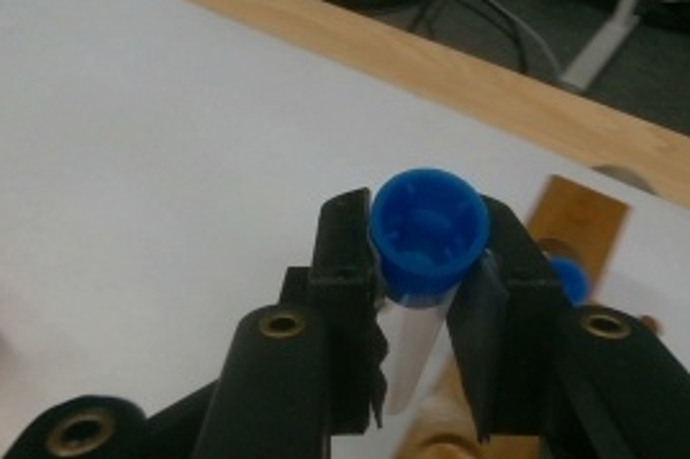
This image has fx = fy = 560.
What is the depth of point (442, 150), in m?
0.376
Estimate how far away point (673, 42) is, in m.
1.588
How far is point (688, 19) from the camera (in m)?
1.662
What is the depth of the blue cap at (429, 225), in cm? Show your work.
True size ≈ 2.1 cm
Opposite edges: (429, 170), (429, 303)
Size in pixels = 303 - 170 = 133 px
Depth = focal length × true size / size in pixels = 560 × 2.1 / 133 = 8.8 cm
